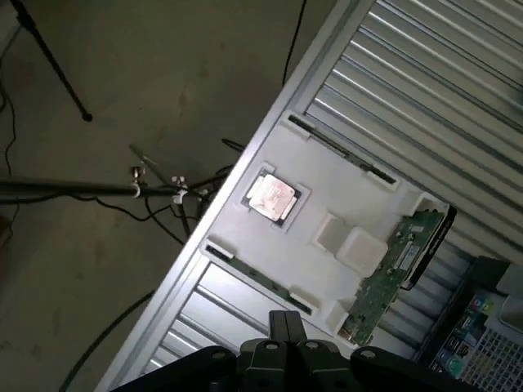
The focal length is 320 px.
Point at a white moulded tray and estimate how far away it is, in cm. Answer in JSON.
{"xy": [327, 175], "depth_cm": 36.9}
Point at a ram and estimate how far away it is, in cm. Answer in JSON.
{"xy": [398, 270], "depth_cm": 30.7}
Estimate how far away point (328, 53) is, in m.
0.378
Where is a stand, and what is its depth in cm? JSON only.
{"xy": [74, 190], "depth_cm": 36.5}
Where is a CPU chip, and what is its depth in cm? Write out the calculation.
Pixel: (270, 197)
Endpoints: (251, 185), (291, 209)
Size in pixels = √((291 − 251)² + (209 − 185)²) = 47 px
Actual size ≈ 5.2 cm
Distance = focal length × actual size ÷ size in pixels = 320 × 5.2 ÷ 47 = 35.4 cm
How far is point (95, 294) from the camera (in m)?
1.253
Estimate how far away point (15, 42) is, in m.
1.285
